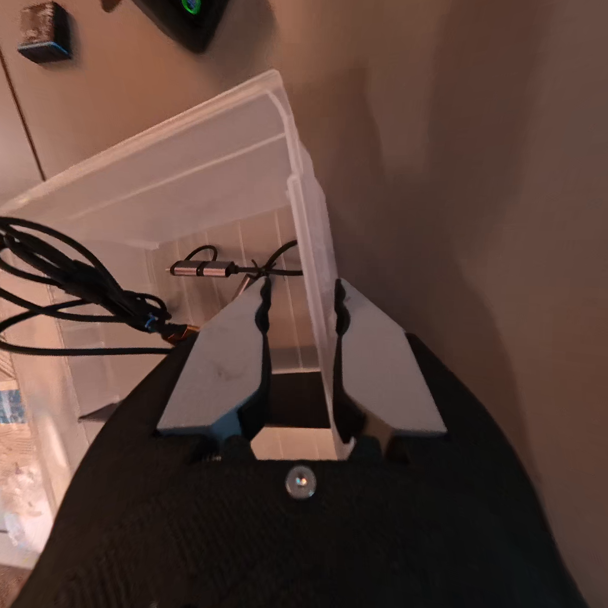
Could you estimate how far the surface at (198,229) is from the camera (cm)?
Around 22.0 centimetres
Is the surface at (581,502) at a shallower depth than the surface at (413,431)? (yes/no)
No
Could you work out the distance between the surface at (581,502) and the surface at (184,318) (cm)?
Around 31.7 centimetres
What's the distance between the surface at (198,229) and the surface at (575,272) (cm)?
Around 26.2 centimetres
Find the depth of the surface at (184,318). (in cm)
Around 24.1 centimetres
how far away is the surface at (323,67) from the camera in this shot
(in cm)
Around 17.6 centimetres
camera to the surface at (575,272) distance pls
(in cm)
Around 14.7 centimetres
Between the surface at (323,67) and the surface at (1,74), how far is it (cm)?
Around 37.7 centimetres
